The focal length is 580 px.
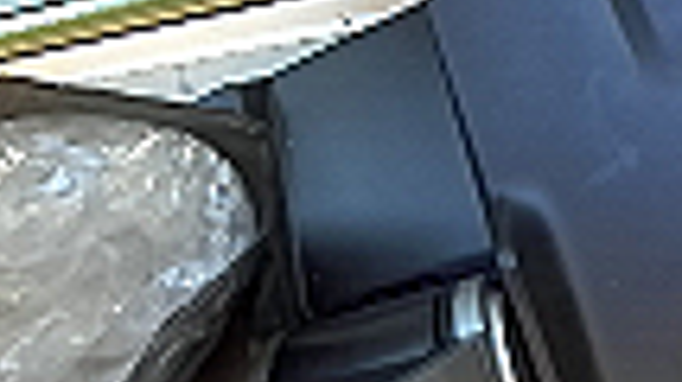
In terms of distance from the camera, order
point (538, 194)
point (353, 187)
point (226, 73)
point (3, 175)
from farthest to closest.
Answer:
1. point (226, 73)
2. point (353, 187)
3. point (538, 194)
4. point (3, 175)

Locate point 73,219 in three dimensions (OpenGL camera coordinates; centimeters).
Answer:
(-14.4, -1.5, -32.0)

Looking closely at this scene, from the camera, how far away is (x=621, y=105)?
379 mm

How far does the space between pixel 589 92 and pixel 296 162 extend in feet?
0.870

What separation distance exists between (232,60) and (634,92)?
59.7cm

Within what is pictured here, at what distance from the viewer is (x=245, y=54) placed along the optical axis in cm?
83.4

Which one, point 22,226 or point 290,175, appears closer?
point 22,226

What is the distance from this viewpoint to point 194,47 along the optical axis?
878 millimetres

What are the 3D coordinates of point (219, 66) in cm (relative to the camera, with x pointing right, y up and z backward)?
(-17.6, 18.3, -85.3)

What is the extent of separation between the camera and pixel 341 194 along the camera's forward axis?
0.512m

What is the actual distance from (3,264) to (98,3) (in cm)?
79.0

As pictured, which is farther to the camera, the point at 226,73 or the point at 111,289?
the point at 226,73

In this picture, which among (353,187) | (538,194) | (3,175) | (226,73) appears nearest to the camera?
(3,175)

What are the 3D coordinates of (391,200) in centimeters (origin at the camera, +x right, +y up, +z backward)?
(4.3, -0.8, -48.2)

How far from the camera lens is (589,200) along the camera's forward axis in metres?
0.381

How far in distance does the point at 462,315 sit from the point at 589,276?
9.7 cm

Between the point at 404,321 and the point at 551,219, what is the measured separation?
125mm

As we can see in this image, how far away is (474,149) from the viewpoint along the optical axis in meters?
0.422

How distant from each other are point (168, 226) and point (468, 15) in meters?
0.266

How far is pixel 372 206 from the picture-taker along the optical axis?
1.614 ft

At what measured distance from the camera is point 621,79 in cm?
38.0

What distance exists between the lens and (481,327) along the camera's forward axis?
0.344m

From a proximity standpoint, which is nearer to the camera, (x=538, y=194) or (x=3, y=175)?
(x=3, y=175)
